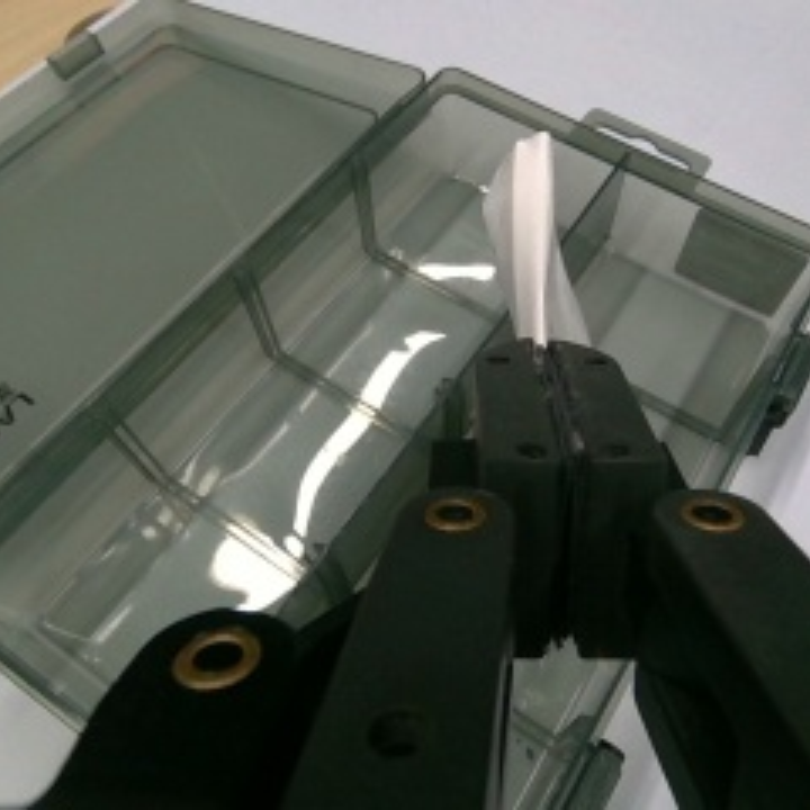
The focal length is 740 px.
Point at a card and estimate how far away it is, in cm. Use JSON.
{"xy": [534, 254], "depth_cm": 11.8}
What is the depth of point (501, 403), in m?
0.098
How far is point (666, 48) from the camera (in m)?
0.305
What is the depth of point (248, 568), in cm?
18.8
